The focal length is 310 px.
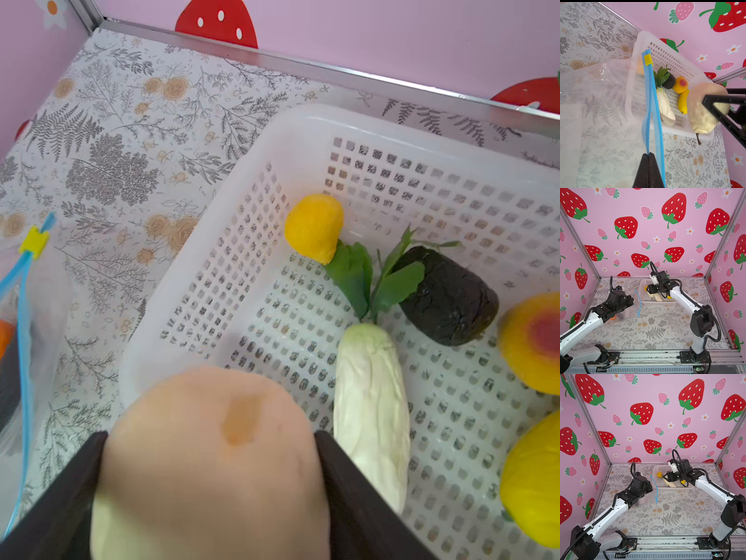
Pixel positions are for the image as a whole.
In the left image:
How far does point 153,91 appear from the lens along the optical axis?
42.9cm

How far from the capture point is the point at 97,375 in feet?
1.056

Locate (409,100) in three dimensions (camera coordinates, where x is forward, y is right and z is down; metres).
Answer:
(0.381, 0.137, -0.185)

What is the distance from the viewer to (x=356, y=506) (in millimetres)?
72

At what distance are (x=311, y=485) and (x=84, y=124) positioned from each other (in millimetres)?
542

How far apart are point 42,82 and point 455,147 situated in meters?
0.656

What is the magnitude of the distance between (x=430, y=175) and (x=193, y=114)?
11.99 inches

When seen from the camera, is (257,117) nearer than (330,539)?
No

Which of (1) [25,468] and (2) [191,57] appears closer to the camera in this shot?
(1) [25,468]

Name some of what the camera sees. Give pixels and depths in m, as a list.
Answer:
- white perforated basket [301,127]: 0.262 m
- cream-peach pear [205,437]: 0.072 m
- white cabbage [371,397]: 0.256 m

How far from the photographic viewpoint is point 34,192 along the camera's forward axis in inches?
15.87

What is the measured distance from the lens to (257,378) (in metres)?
0.095

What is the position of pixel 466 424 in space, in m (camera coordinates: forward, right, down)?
(0.290, 0.142, 0.107)

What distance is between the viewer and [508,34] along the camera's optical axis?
12.98 inches

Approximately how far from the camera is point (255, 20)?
1.350 ft

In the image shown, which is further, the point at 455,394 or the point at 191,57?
the point at 191,57

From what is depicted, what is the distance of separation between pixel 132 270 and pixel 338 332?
0.240 metres

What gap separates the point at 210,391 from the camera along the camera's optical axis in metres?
0.085
